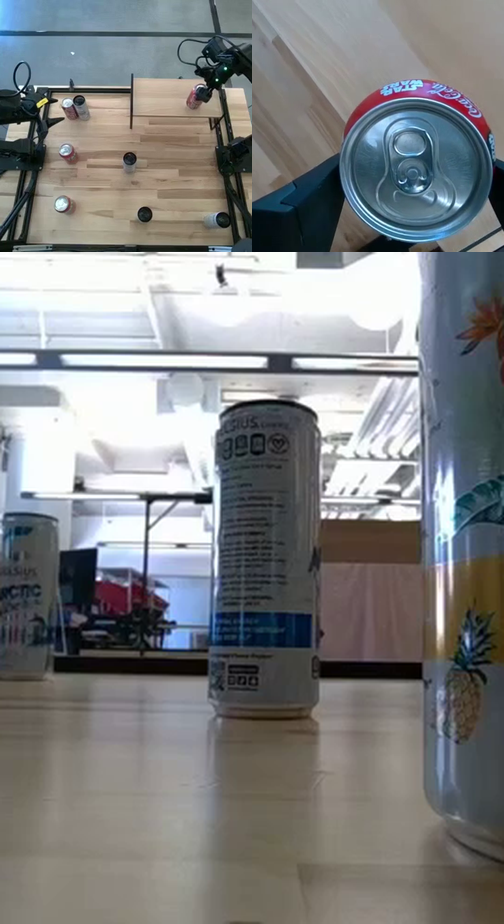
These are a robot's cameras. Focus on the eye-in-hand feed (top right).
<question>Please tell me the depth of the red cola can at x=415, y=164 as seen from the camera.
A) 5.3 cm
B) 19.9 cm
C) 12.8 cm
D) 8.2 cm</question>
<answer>D</answer>
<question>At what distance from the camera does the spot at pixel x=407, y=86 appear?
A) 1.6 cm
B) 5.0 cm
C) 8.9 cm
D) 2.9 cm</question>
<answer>C</answer>
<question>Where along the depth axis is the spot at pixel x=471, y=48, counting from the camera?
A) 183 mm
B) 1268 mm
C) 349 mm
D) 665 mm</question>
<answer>A</answer>
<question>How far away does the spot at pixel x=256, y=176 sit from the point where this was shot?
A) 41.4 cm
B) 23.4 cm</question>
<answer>A</answer>
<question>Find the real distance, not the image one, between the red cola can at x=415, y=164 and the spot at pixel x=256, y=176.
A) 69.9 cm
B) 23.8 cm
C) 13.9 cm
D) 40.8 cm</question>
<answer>D</answer>
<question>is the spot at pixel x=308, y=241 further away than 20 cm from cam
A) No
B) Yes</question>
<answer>A</answer>
